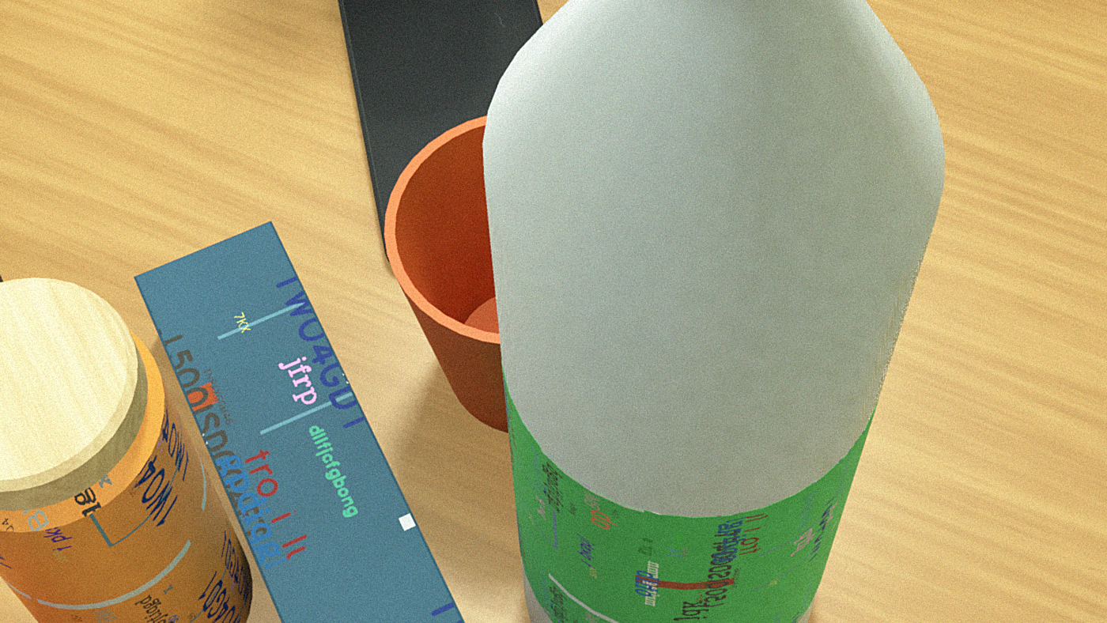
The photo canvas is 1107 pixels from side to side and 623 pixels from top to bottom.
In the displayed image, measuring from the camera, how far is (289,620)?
496 millimetres

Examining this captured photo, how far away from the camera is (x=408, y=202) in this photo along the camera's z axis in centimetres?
51.6

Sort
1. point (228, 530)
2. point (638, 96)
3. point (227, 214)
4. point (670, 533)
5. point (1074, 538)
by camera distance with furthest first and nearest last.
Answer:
point (227, 214) > point (1074, 538) > point (228, 530) > point (670, 533) > point (638, 96)

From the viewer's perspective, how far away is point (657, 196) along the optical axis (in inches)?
11.88

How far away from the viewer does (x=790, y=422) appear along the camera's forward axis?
349 mm

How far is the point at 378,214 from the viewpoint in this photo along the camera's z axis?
599mm

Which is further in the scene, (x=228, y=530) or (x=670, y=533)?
(x=228, y=530)

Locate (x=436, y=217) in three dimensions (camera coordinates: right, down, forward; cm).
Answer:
(-3.5, -2.9, 53.6)

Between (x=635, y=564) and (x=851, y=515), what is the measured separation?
15.4 cm

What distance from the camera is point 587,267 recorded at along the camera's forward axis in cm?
31.5

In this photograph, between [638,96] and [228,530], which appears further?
[228,530]

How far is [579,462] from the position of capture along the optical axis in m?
0.380

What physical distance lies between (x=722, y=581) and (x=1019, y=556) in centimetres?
16.0

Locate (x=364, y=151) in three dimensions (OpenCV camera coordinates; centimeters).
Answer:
(-6.6, -5.6, 61.9)

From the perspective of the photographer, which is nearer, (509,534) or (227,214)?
(509,534)

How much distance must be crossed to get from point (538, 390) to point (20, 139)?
326mm

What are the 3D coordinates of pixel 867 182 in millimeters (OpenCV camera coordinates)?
(55, -23, 308)

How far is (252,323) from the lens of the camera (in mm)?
543

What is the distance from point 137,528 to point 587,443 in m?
0.128

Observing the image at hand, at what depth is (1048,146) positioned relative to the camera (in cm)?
61.5

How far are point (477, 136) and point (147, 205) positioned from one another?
0.146m

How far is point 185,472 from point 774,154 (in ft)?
0.690

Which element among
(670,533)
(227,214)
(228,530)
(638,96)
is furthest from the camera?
(227,214)
